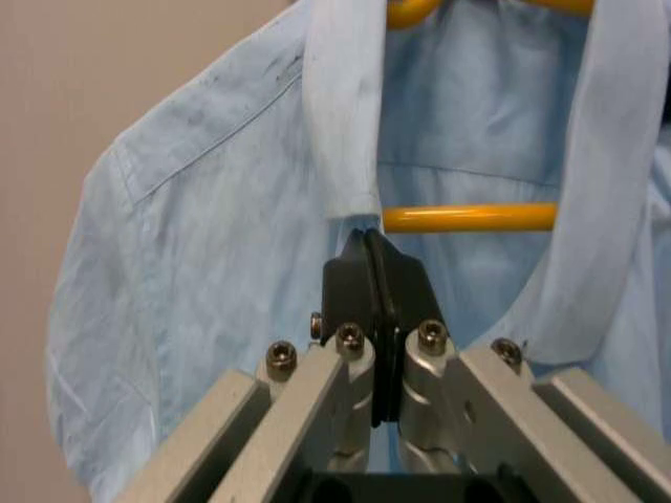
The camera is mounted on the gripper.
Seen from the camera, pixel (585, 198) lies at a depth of 14.8 cm.
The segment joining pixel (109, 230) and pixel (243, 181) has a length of 9.3 cm.
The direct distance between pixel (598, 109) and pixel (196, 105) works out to 20.4 cm.
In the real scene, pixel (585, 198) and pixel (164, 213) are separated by 22.3 cm, point to point.
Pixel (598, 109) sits 14.1 cm from the camera.
